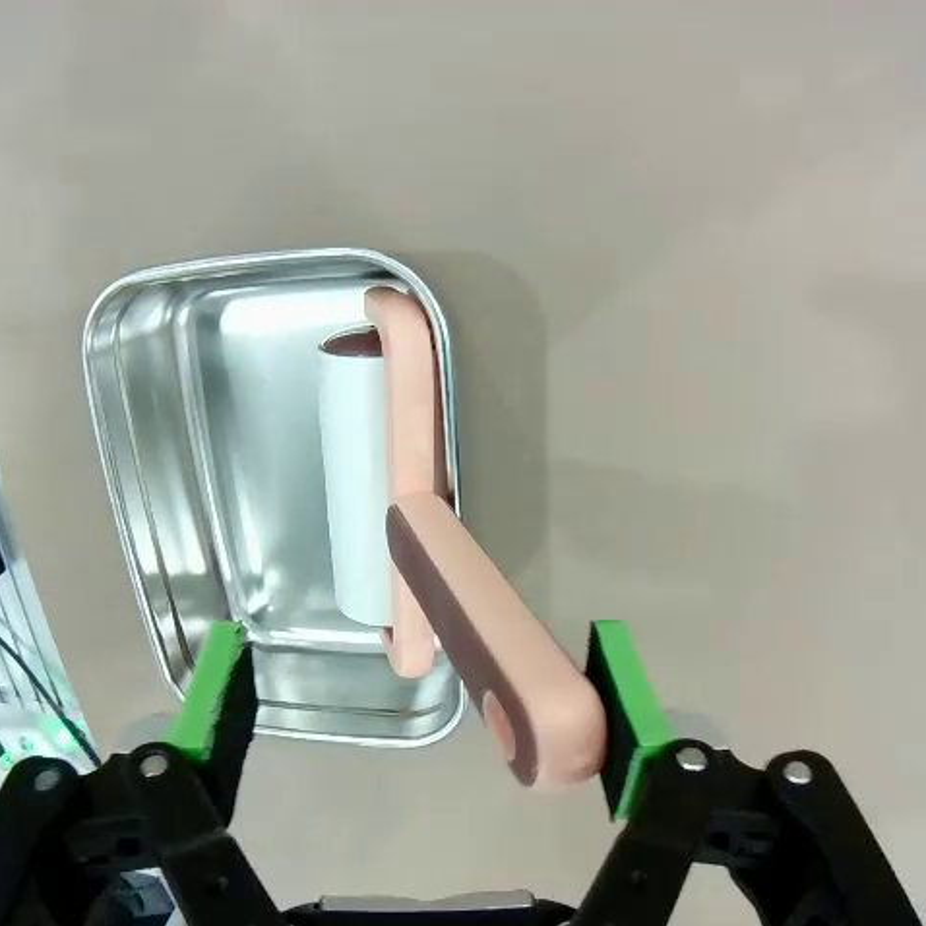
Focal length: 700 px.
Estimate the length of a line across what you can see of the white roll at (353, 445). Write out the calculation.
True size ≈ 10.5 cm
Edge pixels: (351, 330), (358, 623)
Size in pixels = √((358 − 351)² + (623 − 330)²) = 293 px
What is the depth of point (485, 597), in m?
0.157
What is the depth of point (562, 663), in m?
0.128
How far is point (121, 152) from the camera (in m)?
0.248
